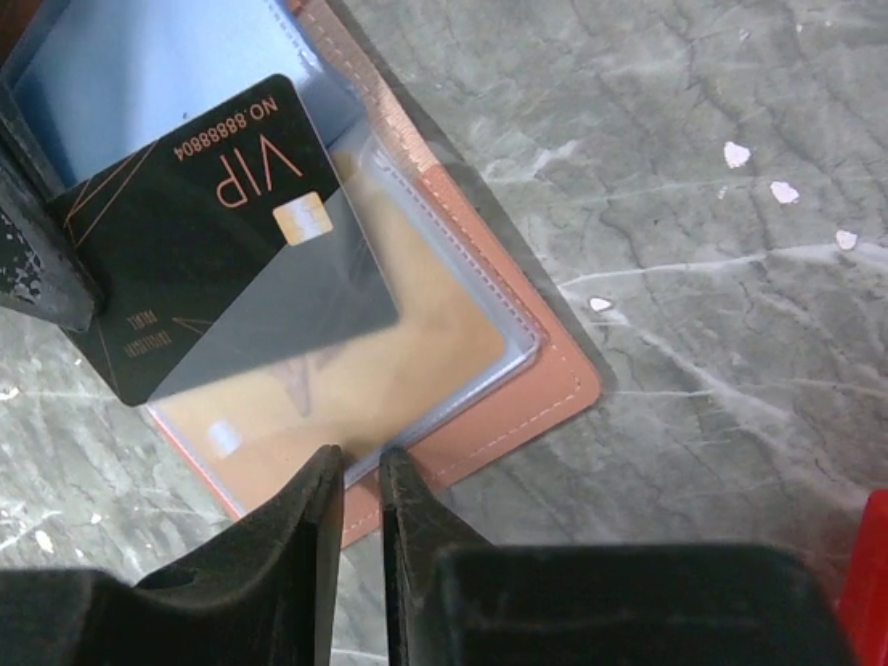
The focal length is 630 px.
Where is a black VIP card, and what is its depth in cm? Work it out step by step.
Position in the image: (225, 212)
Endpoints: (152, 143), (254, 367)
Size in the image = √((254 − 152)² + (367 − 143)²) = 246 px
Real size ≈ 5.4 cm
Distance from the camera = focal length × real size / size in the image = 630 × 5.4 / 246 = 13.8 cm
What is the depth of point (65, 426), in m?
0.195
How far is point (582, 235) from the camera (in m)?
0.125
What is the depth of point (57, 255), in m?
0.139
